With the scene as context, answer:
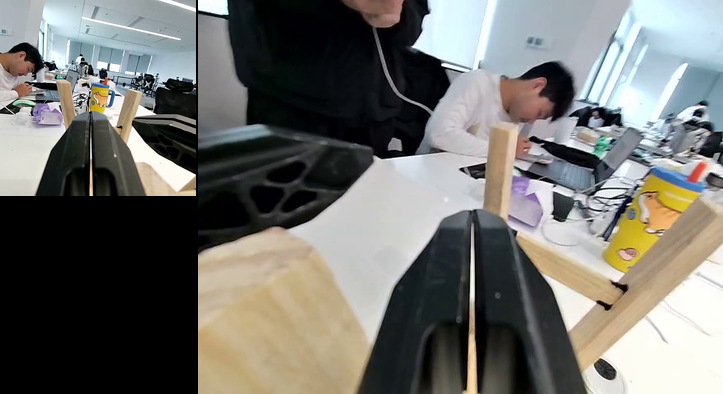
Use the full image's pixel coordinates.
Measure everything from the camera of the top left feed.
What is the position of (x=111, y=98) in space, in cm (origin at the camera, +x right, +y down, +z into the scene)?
(7.1, 0.7, 67.2)

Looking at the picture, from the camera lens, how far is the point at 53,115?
518 mm

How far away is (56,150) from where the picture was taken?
0.190 feet

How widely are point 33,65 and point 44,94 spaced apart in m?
0.233

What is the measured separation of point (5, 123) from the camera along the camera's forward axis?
0.479 meters

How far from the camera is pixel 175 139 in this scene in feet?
0.300

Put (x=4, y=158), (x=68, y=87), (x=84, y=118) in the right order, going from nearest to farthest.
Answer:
(x=84, y=118), (x=68, y=87), (x=4, y=158)

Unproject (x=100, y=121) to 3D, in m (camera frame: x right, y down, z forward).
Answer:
(0.001, 0.014, 0.073)

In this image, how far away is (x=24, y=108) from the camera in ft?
1.888

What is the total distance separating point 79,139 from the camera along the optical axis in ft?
0.201

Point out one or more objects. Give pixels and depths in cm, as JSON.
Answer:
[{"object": "yellow cup", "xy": [100, 97], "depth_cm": 58.7}]

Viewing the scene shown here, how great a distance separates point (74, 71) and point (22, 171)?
32.74 inches

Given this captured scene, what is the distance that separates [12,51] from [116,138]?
1.060m

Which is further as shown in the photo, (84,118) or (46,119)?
(46,119)

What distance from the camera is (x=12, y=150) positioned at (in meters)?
0.348

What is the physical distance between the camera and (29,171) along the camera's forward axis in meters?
0.290

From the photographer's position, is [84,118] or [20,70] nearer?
[84,118]

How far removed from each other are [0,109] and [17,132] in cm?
25.4
